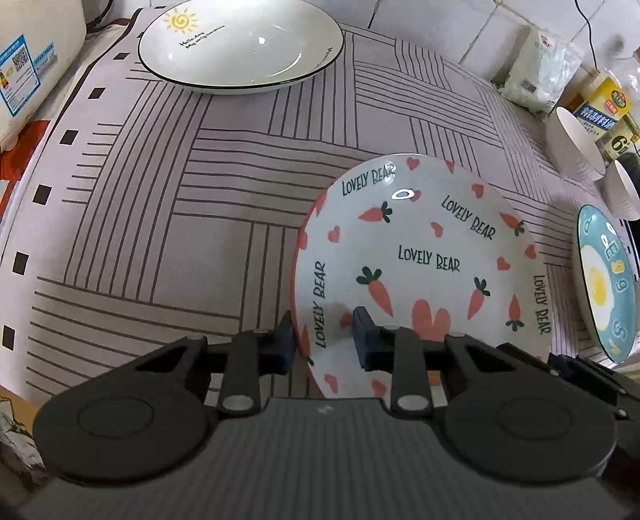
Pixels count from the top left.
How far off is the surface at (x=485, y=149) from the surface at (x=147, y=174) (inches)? about 12.1 in
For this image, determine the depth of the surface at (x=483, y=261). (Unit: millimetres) about 191 mm
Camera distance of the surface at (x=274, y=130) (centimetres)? about 20.8 cm
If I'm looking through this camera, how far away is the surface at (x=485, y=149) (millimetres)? about 267 mm
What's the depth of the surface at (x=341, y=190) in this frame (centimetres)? about 16.8 cm
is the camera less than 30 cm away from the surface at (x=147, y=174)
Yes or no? yes
